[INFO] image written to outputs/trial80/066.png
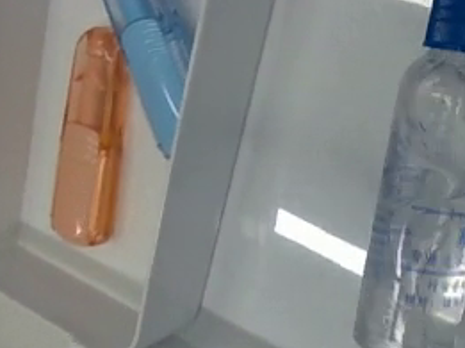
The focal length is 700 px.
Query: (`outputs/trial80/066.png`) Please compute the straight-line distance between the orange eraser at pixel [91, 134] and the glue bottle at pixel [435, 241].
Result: Around 146 mm.
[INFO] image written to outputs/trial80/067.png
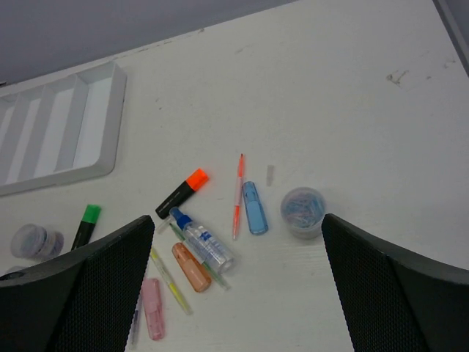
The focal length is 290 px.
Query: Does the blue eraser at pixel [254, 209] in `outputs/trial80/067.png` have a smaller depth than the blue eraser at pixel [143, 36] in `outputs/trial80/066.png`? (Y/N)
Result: N.
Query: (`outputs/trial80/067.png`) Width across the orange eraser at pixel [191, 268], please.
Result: Around 26 mm.
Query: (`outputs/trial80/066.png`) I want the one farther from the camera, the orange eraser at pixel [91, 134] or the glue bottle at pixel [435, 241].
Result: The orange eraser.
